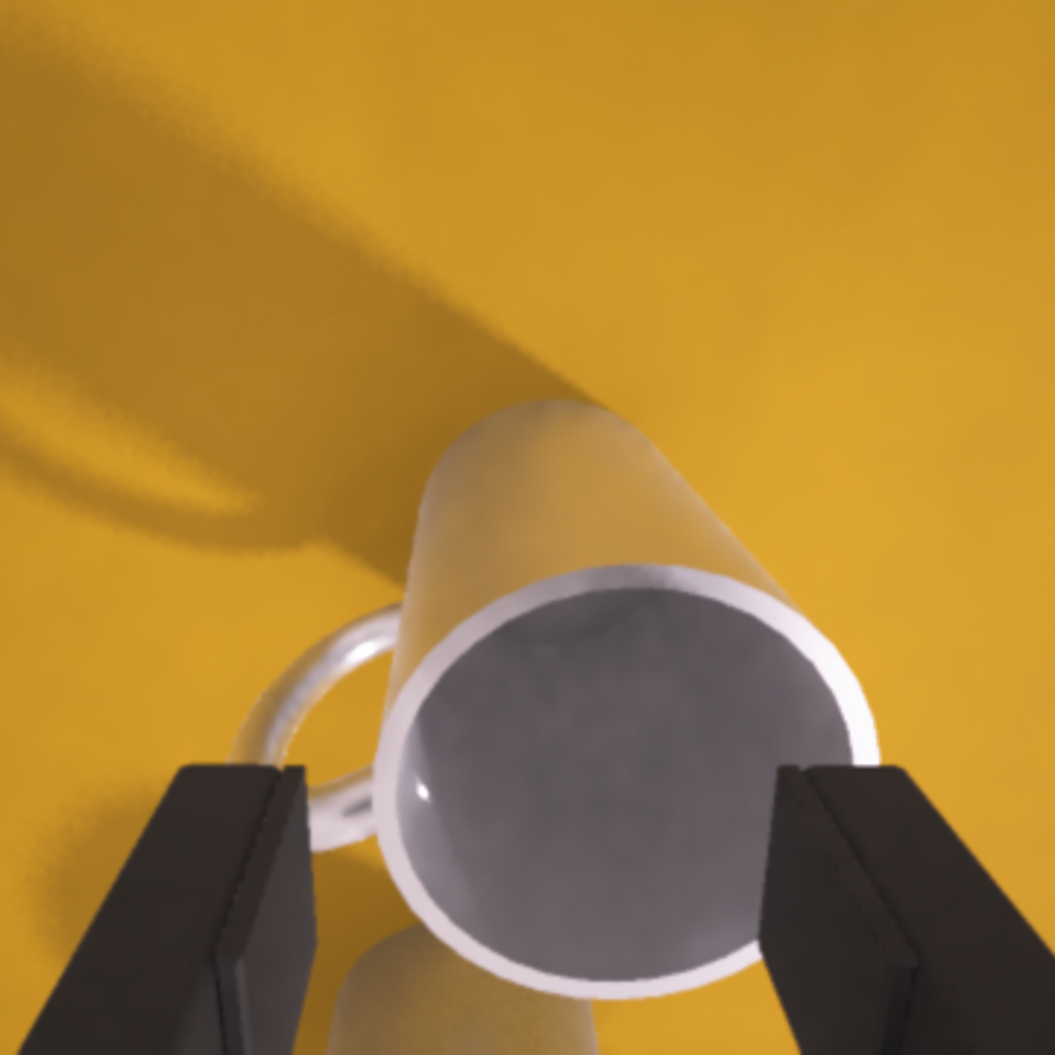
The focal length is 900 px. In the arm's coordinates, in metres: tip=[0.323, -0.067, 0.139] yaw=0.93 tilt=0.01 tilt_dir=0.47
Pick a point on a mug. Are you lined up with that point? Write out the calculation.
Mug: pixel (575, 713)
Where the gripper would land: (500, 521)
Offset right in the image ≈ 0.015 m
Offset up in the image ≈ -0.032 m
Image right, in the arm's axes = (cos(yaw), sin(yaw)) = (cos(0.93), sin(0.93)) = (0.598, 0.802)
Image up, in the arm's axes = (-sin(yaw), cos(yaw)) = (-0.802, 0.598)
Move = offset right × image right + offset up × image up = 0.015 × (0.598, 0.802) + (-0.032) × (-0.802, 0.598) = (0.035, -0.007) m
Target = tip + move = (0.323, -0.067) + (0.035, -0.007) = (0.358, -0.074) m
Distance to move = √(0.035² + (-0.007)²) = 0.036 m
Lined up (within 0.02 m)? 0.036 ≥ 0.02, so no
